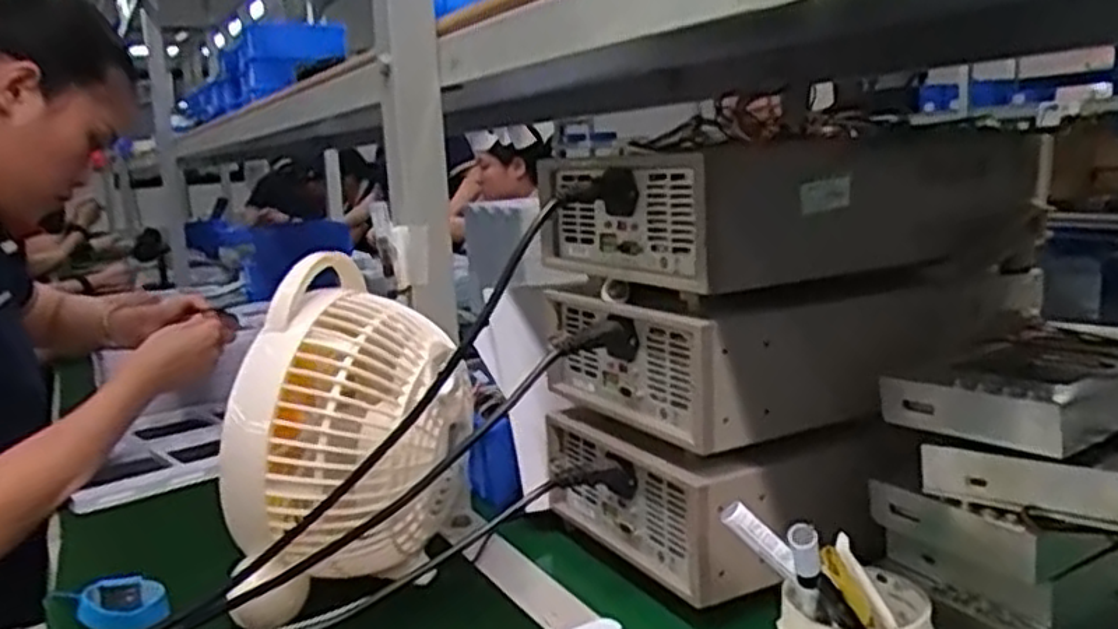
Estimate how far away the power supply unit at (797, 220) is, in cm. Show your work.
Endpoints: (544, 235), (1044, 192)
Physical size: about 39.2 cm
Apparent size = sqrt((1044 - 544)^2 + (235 - 192)^2) = 502 px
Focal length: about 900 px
Distance from the camera = focal length * physical size / apparent size = 900 * 39.2 / 502 = 70.3 cm
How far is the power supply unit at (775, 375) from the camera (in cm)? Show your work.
Endpoints: (556, 331), (1000, 319)
Physical size: about 35.4 cm
Apparent size = sqrt((1000 - 556)^2 + (331 - 319)^2) = 444 px
Distance from the camera = focal length * physical size / apparent size = 900 * 35.4 / 444 = 71.8 cm
